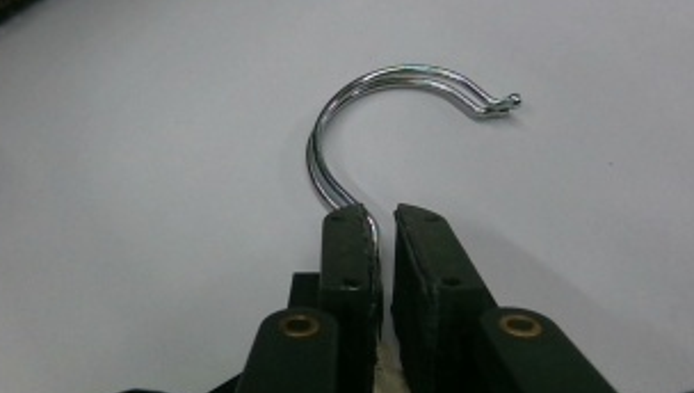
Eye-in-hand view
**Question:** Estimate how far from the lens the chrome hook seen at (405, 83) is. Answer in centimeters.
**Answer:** 13.6

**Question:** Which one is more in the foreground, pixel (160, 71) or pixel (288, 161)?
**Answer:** pixel (288, 161)

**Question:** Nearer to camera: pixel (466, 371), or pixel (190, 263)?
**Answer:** pixel (466, 371)

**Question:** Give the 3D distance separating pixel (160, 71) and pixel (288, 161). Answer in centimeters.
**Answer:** 5.6

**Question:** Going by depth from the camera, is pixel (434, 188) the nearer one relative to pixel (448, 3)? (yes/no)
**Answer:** yes

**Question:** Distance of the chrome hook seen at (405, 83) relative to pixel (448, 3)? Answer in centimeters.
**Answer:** 3.4

